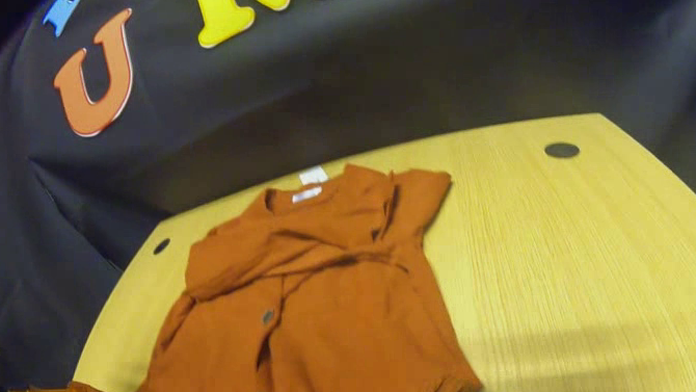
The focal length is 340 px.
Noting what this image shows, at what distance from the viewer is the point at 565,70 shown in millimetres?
519

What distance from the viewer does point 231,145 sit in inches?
28.55

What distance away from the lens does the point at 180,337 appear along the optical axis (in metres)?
0.47

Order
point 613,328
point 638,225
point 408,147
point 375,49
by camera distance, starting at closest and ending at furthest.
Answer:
point 613,328, point 638,225, point 375,49, point 408,147

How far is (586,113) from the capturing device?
0.58 m

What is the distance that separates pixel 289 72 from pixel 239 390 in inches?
22.77

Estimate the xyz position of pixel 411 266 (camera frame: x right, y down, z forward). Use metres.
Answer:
(0.081, 0.102, 0.414)

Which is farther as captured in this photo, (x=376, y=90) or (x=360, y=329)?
(x=376, y=90)

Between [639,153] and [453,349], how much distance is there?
521mm

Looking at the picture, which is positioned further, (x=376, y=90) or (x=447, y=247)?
(x=376, y=90)

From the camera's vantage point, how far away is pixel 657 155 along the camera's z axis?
0.55 metres

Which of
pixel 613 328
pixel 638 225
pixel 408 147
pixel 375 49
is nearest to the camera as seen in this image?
pixel 613 328

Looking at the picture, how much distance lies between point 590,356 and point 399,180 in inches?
17.54

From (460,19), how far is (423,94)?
0.615ft

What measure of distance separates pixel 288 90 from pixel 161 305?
0.54m

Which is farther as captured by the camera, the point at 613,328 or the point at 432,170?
the point at 432,170

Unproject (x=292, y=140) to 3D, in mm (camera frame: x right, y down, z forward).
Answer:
(-125, -139, 728)

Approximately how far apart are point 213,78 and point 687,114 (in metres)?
1.01

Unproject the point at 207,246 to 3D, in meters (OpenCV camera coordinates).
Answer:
(-0.302, 0.105, 0.662)

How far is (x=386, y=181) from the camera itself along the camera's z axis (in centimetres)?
60.1

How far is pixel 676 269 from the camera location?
230mm

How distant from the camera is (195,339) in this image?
454 mm

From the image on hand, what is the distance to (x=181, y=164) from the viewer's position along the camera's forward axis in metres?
0.76
